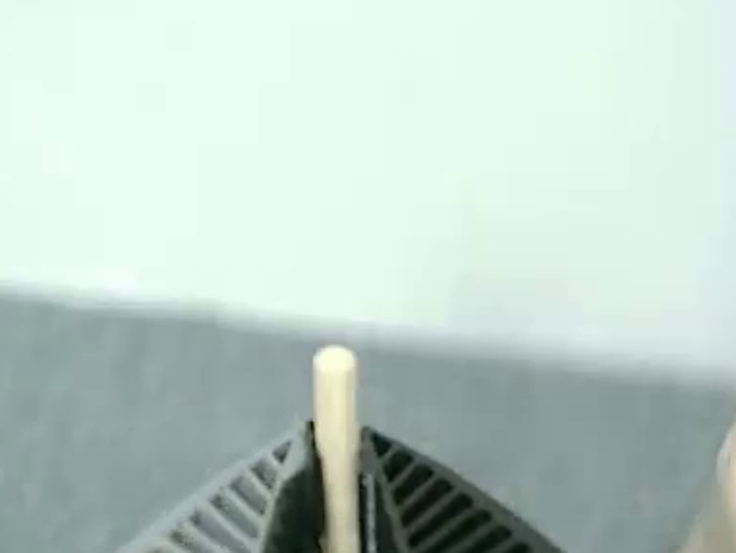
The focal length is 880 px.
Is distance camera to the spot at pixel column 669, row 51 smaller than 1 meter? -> yes
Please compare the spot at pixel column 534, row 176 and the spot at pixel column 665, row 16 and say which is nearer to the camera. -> the spot at pixel column 665, row 16
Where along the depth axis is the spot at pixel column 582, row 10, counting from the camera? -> 0.42 meters
